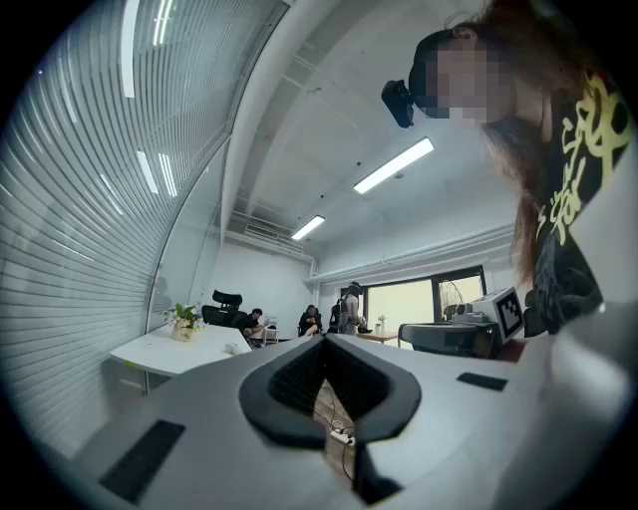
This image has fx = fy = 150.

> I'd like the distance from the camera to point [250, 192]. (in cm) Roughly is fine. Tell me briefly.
About 298 cm.
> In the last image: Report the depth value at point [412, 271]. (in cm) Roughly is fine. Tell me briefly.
Roughly 248 cm from the viewpoint.
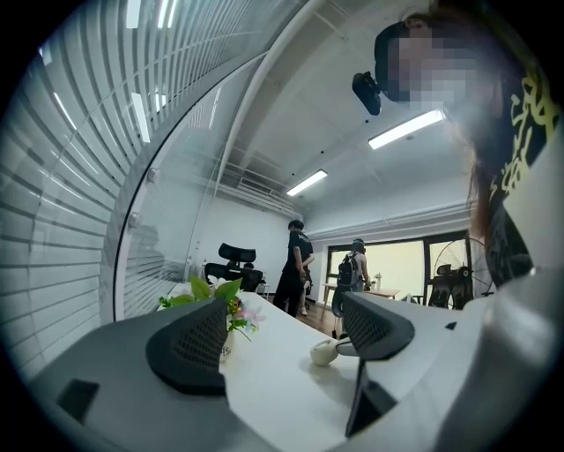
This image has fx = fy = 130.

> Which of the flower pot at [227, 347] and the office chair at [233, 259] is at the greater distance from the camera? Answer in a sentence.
The office chair lies farther out.
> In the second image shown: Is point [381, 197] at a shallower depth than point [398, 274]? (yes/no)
No.
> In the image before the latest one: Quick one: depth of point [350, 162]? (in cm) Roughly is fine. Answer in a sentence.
I'd say 217 cm.
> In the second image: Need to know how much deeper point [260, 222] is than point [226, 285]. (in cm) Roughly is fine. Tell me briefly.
About 353 cm.
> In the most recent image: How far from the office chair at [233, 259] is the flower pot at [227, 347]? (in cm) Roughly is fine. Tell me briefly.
Best guess: 95 cm.
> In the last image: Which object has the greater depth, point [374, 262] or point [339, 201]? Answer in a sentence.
It would be point [339, 201].
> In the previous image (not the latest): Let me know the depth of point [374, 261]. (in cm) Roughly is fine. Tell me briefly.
262 cm from the camera.
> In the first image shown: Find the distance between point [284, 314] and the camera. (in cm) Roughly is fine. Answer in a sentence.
Point [284, 314] sits about 391 cm away.
